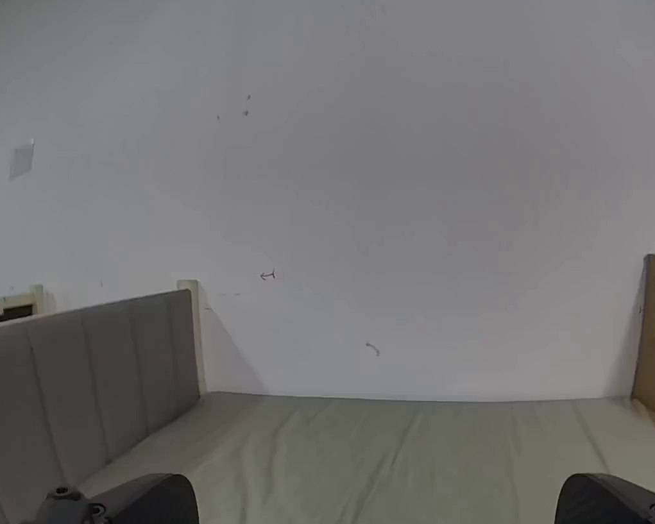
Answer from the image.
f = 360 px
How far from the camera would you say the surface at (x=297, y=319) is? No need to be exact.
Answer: 112 cm.
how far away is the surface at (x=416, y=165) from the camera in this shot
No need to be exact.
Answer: 105 cm.
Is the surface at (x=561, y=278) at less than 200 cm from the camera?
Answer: Yes.
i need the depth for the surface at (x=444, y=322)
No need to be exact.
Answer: 103 cm.
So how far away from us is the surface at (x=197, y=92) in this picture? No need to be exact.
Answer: 120 cm.
